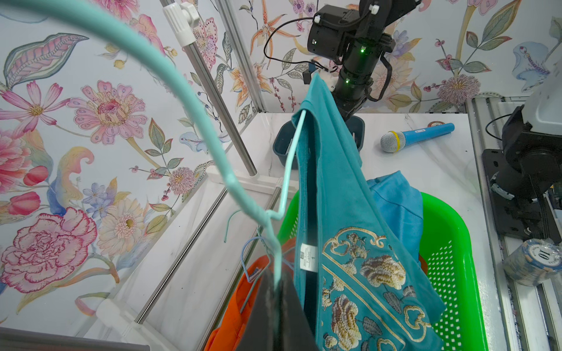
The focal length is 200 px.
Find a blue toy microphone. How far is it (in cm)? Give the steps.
Location: (395, 140)
Edge pixels: (380, 145), (440, 124)
Span in the image = sqrt((440 - 380)**2 + (145 - 124)**2) = 64 px
True span ~ 15.7 cm
Distance = focal length * true span / span in the image = 200 * 15.7 / 64 = 49.1 cm
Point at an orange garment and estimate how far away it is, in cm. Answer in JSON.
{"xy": [225, 337], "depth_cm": 24.7}
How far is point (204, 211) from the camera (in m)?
0.569
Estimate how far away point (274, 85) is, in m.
0.831
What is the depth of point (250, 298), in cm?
28.1
